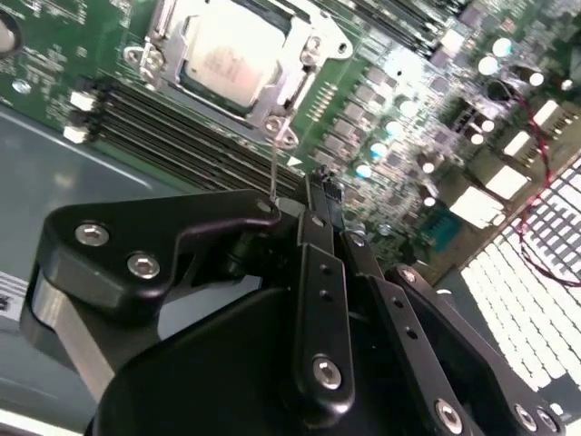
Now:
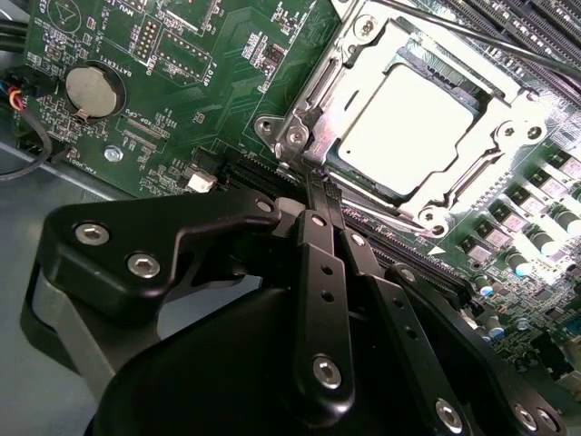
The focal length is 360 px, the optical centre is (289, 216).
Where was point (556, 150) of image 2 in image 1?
[366, 63]
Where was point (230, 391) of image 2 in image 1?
on the gripper
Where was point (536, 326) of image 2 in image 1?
[399, 232]
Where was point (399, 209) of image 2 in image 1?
[248, 121]
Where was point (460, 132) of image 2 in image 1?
[277, 48]
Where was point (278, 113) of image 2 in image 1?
[139, 43]
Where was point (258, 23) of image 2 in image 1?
out of view
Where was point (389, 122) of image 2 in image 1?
[219, 43]
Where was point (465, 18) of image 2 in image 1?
out of view
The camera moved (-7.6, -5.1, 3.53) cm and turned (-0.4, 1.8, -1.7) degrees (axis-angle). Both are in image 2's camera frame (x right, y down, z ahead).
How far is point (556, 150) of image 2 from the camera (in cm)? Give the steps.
In image 1: (366, 63)
Lens distortion: small
Corrected for the turn = (366, 63) rotated by (0.4, -1.8, 1.7) degrees = (359, 63)
Parallax in x = 359 − 556 = -197 px
Pixels from centre = 359 − 289 = 70 px
Depth = (focal length × move right − pixels from centre × move ahead) ÷ parallax = (360 × (-7.6) − 70 × 3.53) ÷ (-197) = (-2736 − 247.1) ÷ (-197) = -2983.1 ÷ (-197) = 15.1 cm
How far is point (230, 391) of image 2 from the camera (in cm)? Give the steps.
In image 1: it moves with the camera, so can't triangulate
Depth ≈ 6.2 cm
